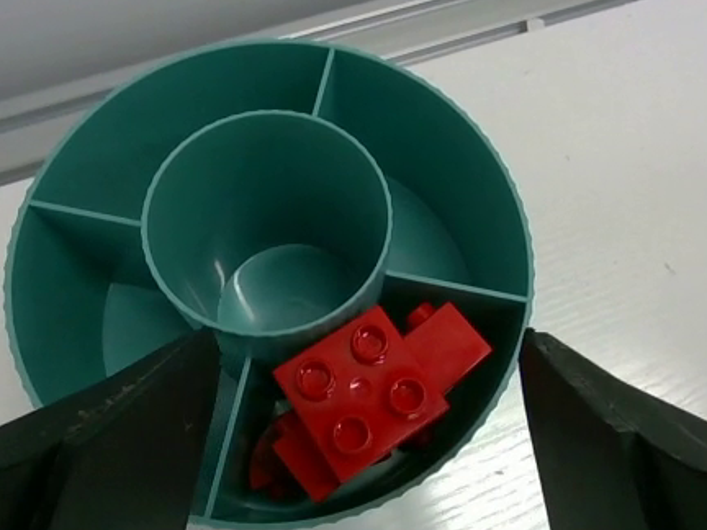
how far is it the spot at pixel (650, 82) to the spot at pixel (414, 213)
A. 9.6 centimetres B. 16.3 centimetres
Answer:
B. 16.3 centimetres
Tell me how far into the scene the spot at pixel (465, 417) sits, measured from the camera.
A. 37.6 centimetres B. 169.4 centimetres C. 79.8 centimetres D. 17.7 centimetres
Answer:
D. 17.7 centimetres
How far off is the spot at pixel (414, 213) from whoever took this picture?
A. 25.8 centimetres B. 13.2 centimetres
Answer:
A. 25.8 centimetres
depth check: the spot at pixel (259, 287) beyond the spot at pixel (650, 82)?
A. Yes B. No
Answer:
B. No
which of the spot at pixel (166, 439) and the spot at pixel (445, 131) does the camera see from farther away
A. the spot at pixel (166, 439) B. the spot at pixel (445, 131)
Answer:
B. the spot at pixel (445, 131)
